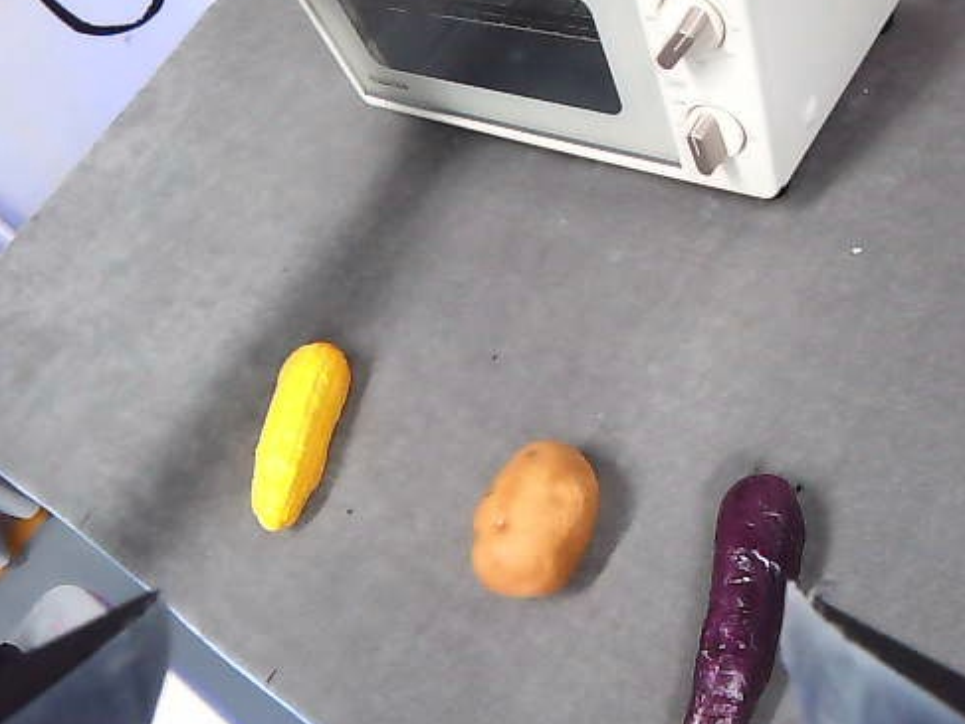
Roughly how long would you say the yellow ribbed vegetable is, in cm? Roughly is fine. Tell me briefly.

13 cm end to end.

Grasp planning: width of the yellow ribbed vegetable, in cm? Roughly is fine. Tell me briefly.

It measures about 4 cm.

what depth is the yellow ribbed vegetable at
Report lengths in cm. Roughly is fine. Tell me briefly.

Around 60 cm.

